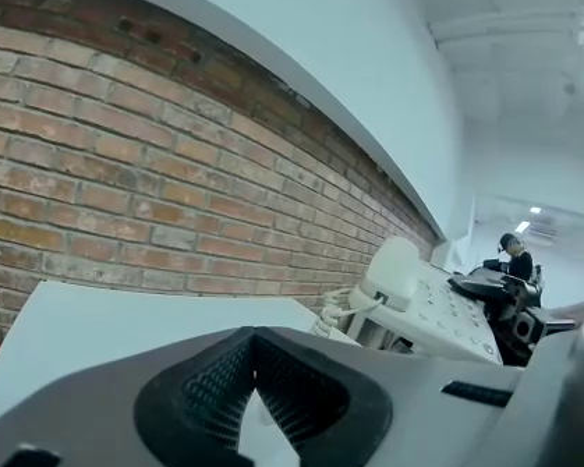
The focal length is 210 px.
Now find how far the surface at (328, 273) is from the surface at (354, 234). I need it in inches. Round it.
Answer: 9
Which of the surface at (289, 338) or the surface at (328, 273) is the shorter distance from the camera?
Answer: surface at (289, 338)
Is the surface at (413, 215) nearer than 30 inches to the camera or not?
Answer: no
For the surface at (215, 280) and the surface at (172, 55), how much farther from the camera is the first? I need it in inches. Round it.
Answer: 9
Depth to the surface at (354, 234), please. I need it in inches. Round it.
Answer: 40
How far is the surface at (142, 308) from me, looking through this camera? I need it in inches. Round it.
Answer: 15
